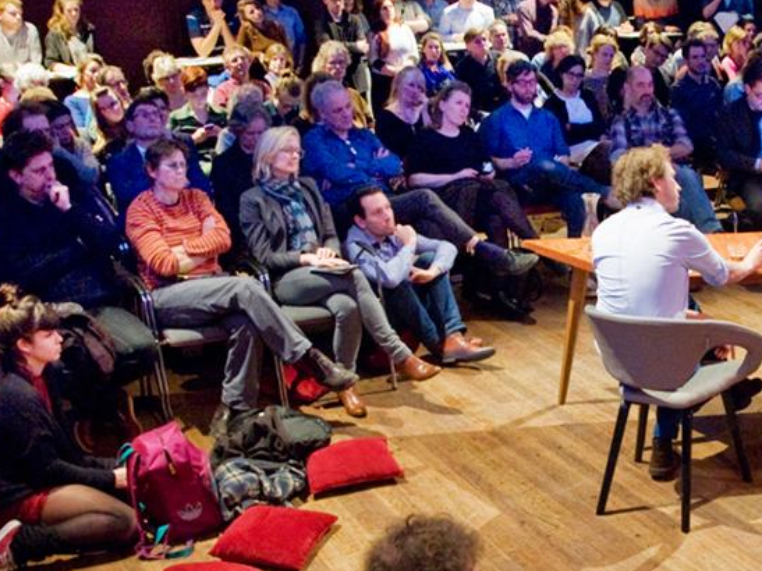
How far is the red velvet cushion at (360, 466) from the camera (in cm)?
465.6
